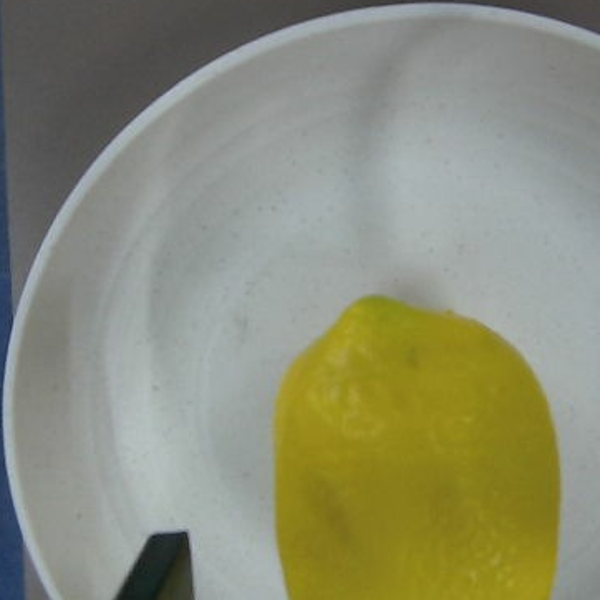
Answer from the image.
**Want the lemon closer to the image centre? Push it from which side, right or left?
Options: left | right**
right

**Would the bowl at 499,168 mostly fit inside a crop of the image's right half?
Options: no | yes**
yes

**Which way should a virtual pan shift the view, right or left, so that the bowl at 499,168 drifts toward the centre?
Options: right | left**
right

